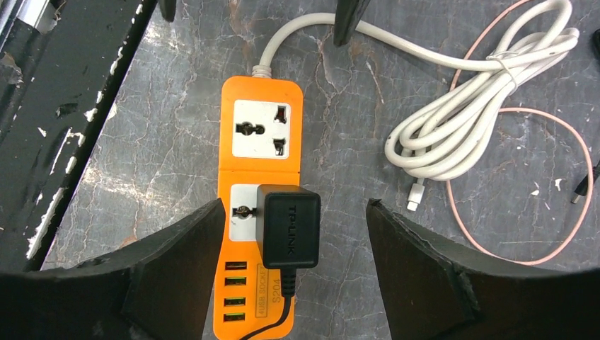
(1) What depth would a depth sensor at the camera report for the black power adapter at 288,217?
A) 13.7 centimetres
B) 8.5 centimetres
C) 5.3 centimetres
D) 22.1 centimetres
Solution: A
